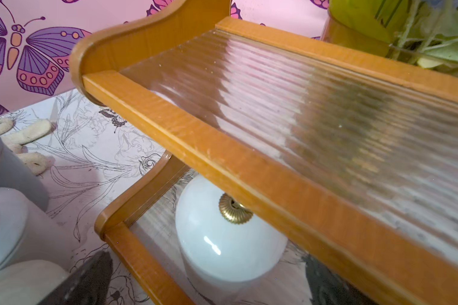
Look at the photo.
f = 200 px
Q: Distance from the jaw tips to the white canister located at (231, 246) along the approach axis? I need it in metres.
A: 0.02
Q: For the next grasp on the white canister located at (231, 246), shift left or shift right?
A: right
